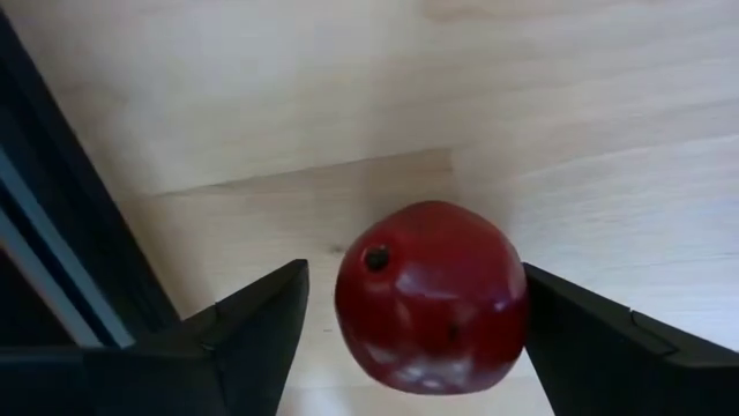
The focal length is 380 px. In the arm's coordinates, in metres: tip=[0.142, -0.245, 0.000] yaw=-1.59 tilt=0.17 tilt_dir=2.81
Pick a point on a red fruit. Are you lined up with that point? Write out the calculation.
Red fruit: at (432, 299)
Where the gripper would land: (407, 277)
Gap right in the picture ≈ 0.004 m
Gap up in the picture ≈ 0.015 m, after correcting for the viewing angle (in raw pixels, the point is below the landing spot)
Picture right, in the arm's axes = (cos(yaw), sin(yaw)) = (cos(-1.59), sin(-1.59)) = (-0.019, -1.000)
Picture up, in the arm's axes = (-sin(yaw), cos(yaw)) = (1.000, -0.019)
Move = gap right × picture right + gap up × picture up = 0.004 × (-0.019, -1.000) + 0.015 × (1.000, -0.019) = (0.015, -0.004) m
New position = tip + move = (0.142, -0.245) + (0.015, -0.004) = (0.157, -0.249) m
Distance to move = √(0.015² + (-0.004)²) = 0.016 m
Lined up (within 0.02 m)? 0.016 < 0.02, so yes
